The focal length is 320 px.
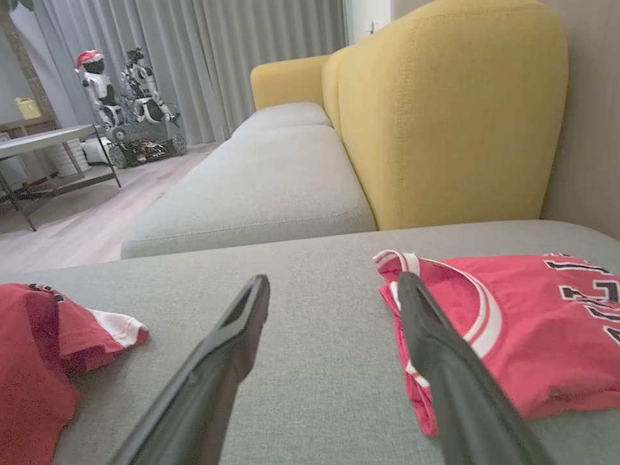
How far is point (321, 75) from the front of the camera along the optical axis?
8.566ft

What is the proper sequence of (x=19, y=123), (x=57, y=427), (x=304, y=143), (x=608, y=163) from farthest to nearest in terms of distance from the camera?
1. (x=19, y=123)
2. (x=304, y=143)
3. (x=608, y=163)
4. (x=57, y=427)

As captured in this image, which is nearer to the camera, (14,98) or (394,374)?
(394,374)

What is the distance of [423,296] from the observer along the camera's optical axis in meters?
0.092

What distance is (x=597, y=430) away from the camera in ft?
0.597

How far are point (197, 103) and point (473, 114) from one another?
3752 millimetres

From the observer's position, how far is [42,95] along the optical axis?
298.3 cm

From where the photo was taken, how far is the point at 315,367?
0.258m

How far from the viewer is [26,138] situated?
7.052ft

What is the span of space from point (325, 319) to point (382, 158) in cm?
41.2

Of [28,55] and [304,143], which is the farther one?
[28,55]

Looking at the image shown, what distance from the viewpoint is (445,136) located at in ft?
1.744

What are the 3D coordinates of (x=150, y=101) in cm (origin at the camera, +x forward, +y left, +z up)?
(327.8, 155.4, 128.2)

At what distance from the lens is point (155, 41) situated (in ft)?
11.368

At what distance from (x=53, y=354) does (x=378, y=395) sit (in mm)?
256

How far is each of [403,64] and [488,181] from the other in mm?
249

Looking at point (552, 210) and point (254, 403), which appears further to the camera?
point (552, 210)

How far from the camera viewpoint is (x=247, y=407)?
0.235 m

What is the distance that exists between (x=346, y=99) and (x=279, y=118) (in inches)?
37.57

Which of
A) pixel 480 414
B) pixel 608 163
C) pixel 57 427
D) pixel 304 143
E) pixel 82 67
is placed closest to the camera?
pixel 480 414

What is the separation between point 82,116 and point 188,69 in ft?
4.486

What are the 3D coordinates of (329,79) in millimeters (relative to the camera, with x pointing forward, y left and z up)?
(1863, -114, 864)

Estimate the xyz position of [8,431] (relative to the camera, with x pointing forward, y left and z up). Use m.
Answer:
(0.203, 0.202, -0.132)
